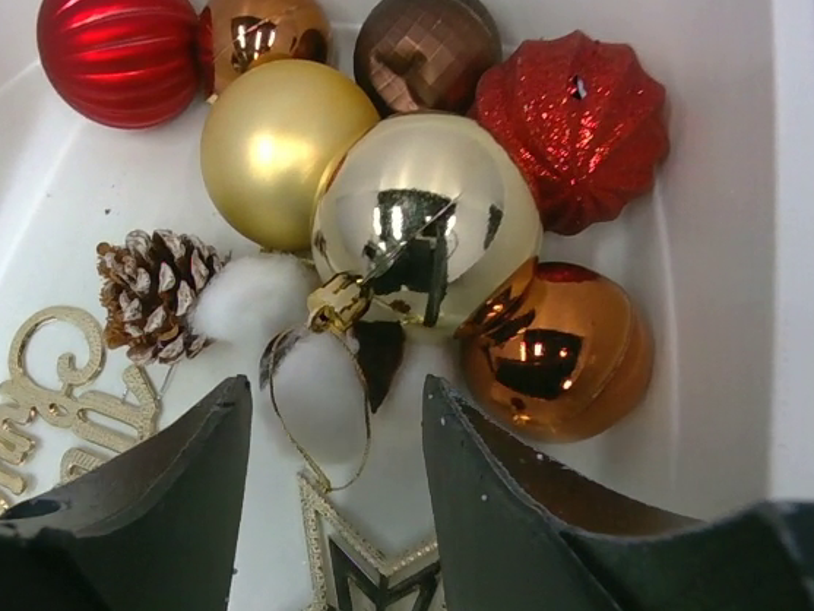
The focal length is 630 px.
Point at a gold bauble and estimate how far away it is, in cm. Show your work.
Location: (427, 221)
Edge pixels: (350, 149), (491, 293)
Size in the image = √((491 − 350)² + (293 − 149)²) = 202 px
Actual size ≈ 4.8 cm
Depth = focal length × actual size / size in the image = 630 × 4.8 / 202 = 15.0 cm
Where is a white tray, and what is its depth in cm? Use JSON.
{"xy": [794, 257], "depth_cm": 11.1}
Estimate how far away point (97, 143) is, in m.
0.25
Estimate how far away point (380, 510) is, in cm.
18.3
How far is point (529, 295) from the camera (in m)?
0.15
